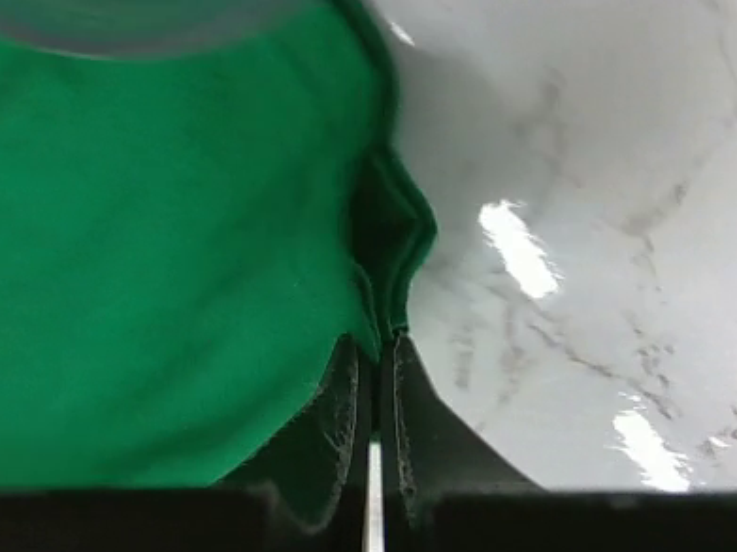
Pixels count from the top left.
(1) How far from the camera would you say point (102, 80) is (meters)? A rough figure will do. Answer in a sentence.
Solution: Judging by eye, point (102, 80) is 0.18 m from the camera.
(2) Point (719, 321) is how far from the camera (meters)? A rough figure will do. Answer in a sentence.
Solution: The estimated depth of point (719, 321) from the camera is 0.16 m.
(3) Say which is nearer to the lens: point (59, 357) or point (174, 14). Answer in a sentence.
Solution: In the depth comparison of point (59, 357) and point (174, 14), the closer one is point (174, 14).
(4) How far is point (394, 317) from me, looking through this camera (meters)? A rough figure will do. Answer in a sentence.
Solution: In camera coordinates, point (394, 317) has a depth of 0.18 m.
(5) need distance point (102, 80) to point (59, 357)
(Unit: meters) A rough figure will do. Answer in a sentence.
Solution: The actual distance between point (102, 80) and point (59, 357) is close to 0.10 m.
